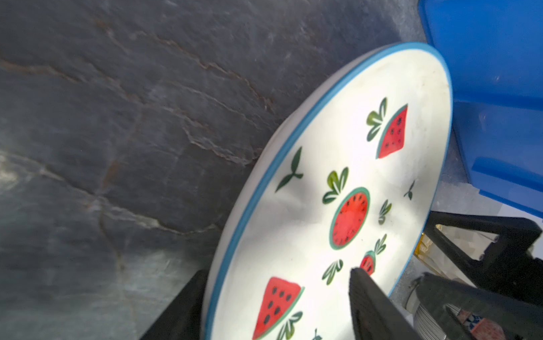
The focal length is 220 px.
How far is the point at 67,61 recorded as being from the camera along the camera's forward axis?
7.0 centimetres

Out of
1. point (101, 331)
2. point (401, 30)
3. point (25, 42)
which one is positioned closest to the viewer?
point (25, 42)

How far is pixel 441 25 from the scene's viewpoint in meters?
0.15

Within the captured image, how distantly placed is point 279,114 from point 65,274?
11.0 centimetres

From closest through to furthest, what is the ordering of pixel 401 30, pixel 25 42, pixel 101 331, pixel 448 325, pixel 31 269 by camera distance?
1. pixel 25 42
2. pixel 31 269
3. pixel 101 331
4. pixel 448 325
5. pixel 401 30

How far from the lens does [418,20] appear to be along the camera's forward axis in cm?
16.0

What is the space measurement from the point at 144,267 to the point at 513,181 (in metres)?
0.37

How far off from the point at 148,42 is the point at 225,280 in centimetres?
8.1

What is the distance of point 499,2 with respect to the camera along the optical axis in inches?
4.70

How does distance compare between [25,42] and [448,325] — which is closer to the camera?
[25,42]

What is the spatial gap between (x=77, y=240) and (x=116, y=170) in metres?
0.03

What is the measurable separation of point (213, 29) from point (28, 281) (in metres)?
0.11

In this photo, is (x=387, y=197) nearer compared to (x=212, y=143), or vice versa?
(x=212, y=143)

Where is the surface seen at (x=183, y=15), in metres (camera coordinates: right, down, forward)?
(-0.033, -0.054, 0.082)

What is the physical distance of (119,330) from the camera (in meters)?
0.11

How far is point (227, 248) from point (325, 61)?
0.348 ft

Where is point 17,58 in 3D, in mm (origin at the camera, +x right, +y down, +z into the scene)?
(-73, -30, 65)

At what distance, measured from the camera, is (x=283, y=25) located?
0.10 m

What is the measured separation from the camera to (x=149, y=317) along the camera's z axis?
11.8 centimetres

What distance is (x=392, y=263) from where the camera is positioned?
21.0 centimetres

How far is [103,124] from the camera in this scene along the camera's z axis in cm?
8.1

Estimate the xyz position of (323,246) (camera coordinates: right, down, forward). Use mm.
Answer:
(31, 42, 138)

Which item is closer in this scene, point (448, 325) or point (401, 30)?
point (448, 325)
